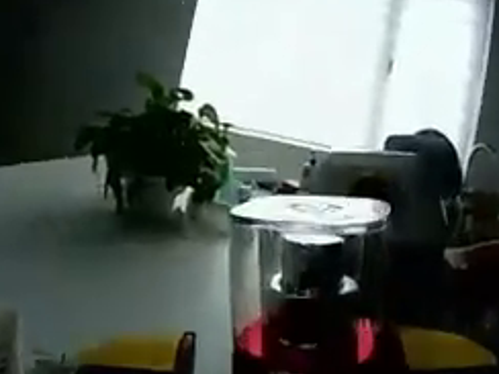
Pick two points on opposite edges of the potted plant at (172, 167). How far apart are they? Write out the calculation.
Real span ≈ 31.7 cm
Opposite edges: (119, 111), (205, 201)
Span in the image = √((205 − 119)² + (201 − 111)²) = 124 px
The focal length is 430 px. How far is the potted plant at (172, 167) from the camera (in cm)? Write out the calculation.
Distance = focal length × real span / span in the image = 430 × 31.7 / 124 = 109.9 cm
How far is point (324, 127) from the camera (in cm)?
251.0
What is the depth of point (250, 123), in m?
2.587
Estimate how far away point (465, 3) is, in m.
2.329
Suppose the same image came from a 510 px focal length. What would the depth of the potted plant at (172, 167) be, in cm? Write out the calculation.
Distance = focal length × real span / span in the image = 510 × 31.7 / 124 = 130.4 cm
